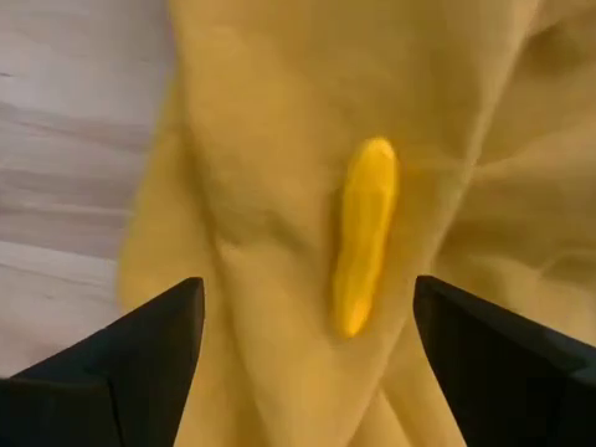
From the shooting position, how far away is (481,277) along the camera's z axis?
15.3 cm

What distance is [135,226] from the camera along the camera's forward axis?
0.136 meters

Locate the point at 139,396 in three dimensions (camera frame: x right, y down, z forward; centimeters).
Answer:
(-2.7, 2.9, 6.7)

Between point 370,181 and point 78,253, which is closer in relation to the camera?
point 370,181

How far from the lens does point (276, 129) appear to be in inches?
4.92

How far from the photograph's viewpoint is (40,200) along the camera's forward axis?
150 millimetres

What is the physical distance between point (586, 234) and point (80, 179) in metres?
0.181

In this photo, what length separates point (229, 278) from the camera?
0.137 meters

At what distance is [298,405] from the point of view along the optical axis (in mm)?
144

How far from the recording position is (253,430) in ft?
0.525

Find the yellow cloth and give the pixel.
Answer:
(492, 138)

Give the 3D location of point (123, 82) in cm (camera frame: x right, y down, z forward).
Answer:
(-6.2, -5.0, 14.0)

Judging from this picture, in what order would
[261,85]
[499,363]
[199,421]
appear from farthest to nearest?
1. [199,421]
2. [261,85]
3. [499,363]

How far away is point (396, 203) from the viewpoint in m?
0.132

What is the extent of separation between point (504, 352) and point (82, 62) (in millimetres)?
152

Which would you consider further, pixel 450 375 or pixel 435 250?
pixel 435 250

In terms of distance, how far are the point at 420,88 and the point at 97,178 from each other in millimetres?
117

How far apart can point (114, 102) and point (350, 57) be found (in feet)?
0.275
